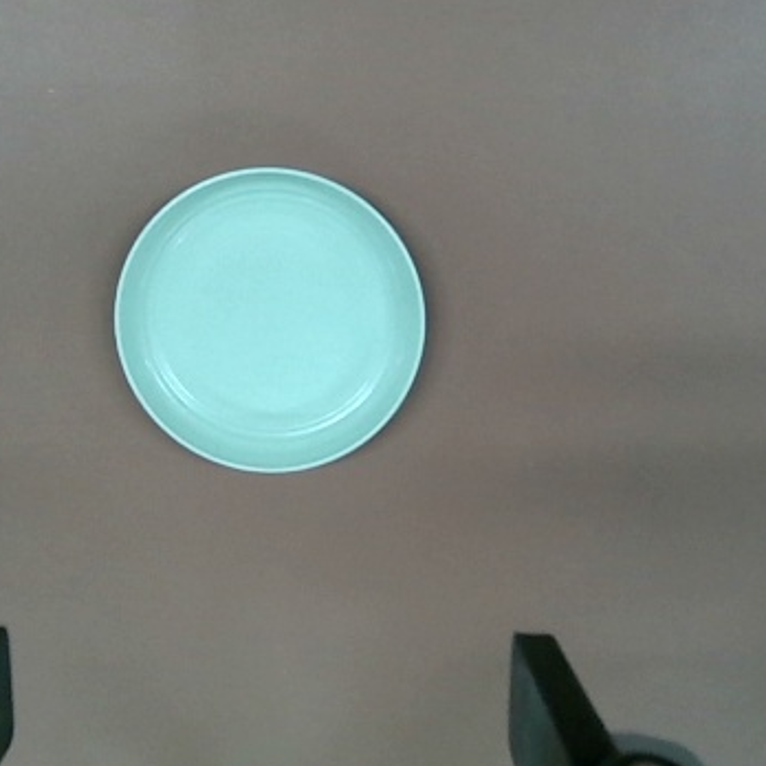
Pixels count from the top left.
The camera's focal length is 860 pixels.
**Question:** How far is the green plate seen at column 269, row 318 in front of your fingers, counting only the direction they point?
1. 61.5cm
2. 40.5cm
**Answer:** 2.

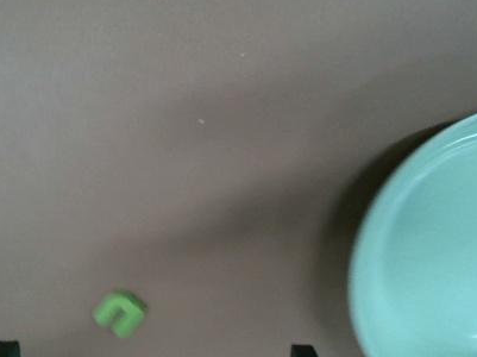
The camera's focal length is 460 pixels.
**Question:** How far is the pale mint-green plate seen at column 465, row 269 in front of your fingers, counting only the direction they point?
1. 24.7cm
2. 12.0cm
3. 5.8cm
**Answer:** 2.

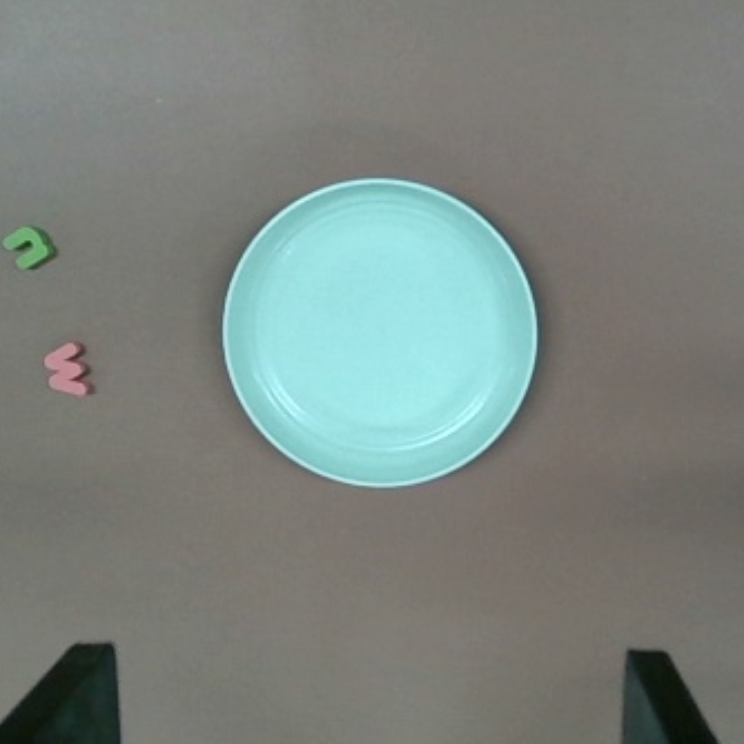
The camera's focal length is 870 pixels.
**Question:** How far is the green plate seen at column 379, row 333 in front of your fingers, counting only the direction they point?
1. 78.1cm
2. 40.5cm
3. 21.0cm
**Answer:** 2.

